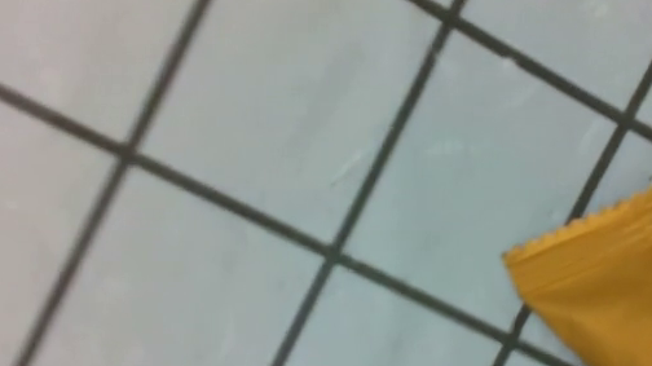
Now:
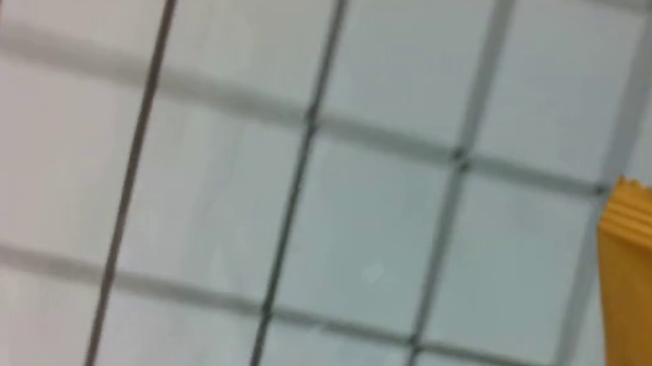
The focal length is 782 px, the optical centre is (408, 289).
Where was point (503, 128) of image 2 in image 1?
out of view
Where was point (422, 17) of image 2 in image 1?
out of view
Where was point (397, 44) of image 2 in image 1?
out of view
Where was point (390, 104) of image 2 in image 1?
out of view
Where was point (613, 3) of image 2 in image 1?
out of view
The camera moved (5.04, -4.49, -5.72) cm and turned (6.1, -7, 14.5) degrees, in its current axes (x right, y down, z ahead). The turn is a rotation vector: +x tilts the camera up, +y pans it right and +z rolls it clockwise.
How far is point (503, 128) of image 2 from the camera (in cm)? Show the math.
Same point in image 1: out of view, so can't triangulate
Depth by eye ≈ 21.9 cm
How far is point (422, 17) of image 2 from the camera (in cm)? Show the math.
Same point in image 1: out of view, so can't triangulate
Depth by eye ≈ 21.5 cm
